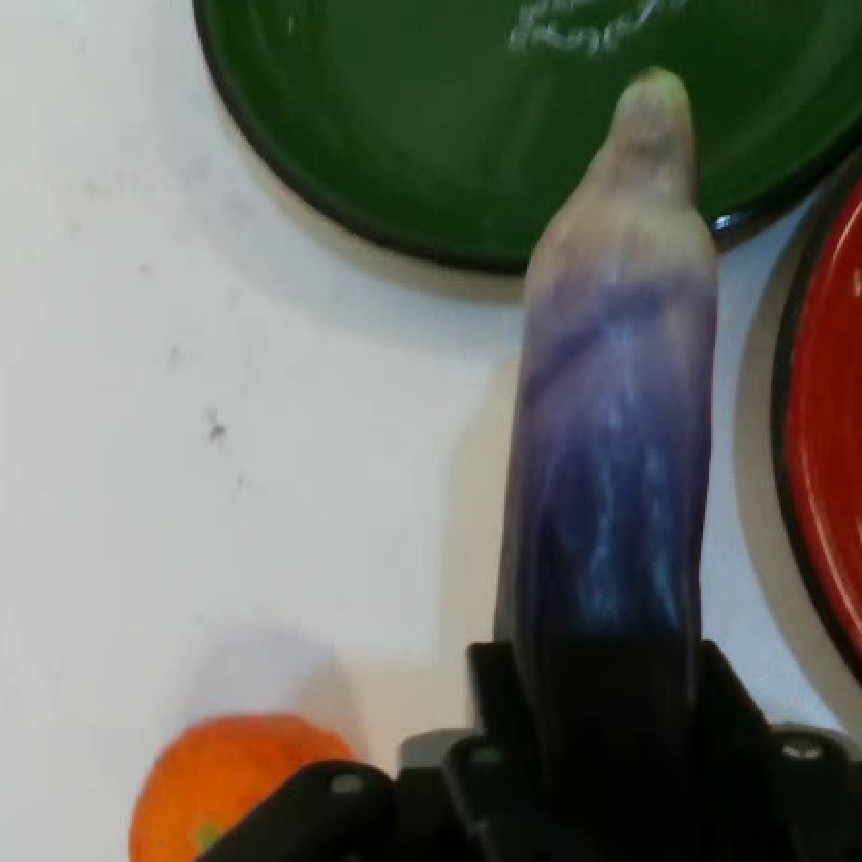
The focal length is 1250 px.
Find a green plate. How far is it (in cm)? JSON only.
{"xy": [439, 125], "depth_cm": 38.5}
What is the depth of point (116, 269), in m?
0.410
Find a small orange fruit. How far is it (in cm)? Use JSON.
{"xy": [228, 763], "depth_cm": 31.8}
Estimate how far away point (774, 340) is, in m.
0.354
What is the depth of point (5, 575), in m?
0.397
